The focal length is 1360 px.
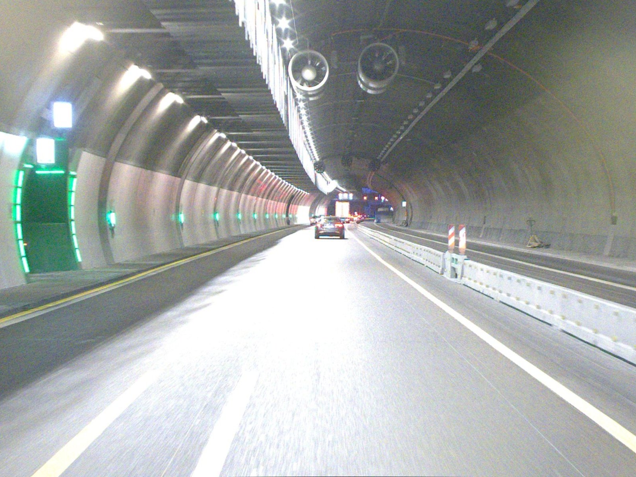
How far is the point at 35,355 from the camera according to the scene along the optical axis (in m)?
14.2

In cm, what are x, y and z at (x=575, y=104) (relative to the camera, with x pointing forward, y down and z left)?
(4917, -481, -933)

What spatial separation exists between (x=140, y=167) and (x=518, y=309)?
76.1 feet

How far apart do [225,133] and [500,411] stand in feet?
165

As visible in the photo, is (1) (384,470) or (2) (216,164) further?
(2) (216,164)

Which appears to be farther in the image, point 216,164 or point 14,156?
point 216,164

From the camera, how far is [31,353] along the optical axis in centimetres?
1450

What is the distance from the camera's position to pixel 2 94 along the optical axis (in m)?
23.9

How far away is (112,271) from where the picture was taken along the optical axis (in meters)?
32.0

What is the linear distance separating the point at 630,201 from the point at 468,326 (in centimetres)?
3148

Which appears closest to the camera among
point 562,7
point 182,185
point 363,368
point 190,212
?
point 363,368

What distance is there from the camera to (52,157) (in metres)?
28.4

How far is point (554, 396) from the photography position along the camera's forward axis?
11328 mm

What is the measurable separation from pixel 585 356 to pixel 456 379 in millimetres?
2534

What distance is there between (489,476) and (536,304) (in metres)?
13.2

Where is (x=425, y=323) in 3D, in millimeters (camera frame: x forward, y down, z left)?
(18738, 1159, -1480)

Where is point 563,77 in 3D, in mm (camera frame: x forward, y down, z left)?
(46747, -5506, -8440)

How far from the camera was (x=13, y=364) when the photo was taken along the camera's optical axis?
1351cm

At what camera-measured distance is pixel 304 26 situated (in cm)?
4525

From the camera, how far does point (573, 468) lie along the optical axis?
814 centimetres

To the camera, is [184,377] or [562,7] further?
[562,7]

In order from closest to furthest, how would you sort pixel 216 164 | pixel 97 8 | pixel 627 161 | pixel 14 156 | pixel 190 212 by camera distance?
1. pixel 97 8
2. pixel 14 156
3. pixel 627 161
4. pixel 190 212
5. pixel 216 164

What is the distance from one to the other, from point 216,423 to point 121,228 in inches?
1218
